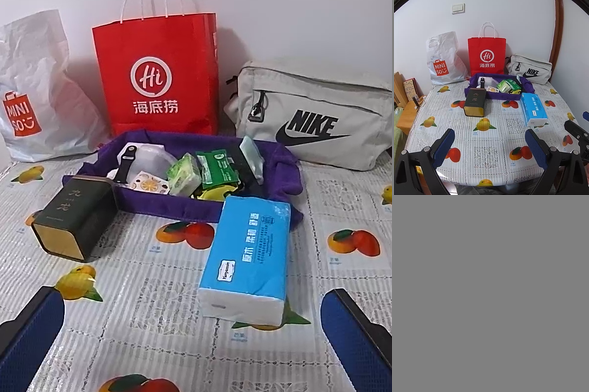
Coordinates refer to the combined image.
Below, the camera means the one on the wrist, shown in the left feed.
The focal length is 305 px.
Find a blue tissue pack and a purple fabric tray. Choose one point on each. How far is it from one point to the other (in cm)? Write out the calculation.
Blue tissue pack: pixel (249, 257), depth ≈ 31.7 cm
Purple fabric tray: pixel (281, 183), depth ≈ 45.7 cm
Gap in the image plane ≈ 11.7 cm
Depth gap = 45.7 - 31.7 = 14.0 cm
Distance = √(gap in the image plane² + depth gap²) = √(11.7² + 14.0²) = 18.2 cm
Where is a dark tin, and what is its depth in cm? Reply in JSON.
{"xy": [78, 220], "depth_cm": 38.4}
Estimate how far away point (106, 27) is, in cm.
51.1
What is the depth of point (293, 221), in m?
0.44
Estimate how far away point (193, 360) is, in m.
0.28
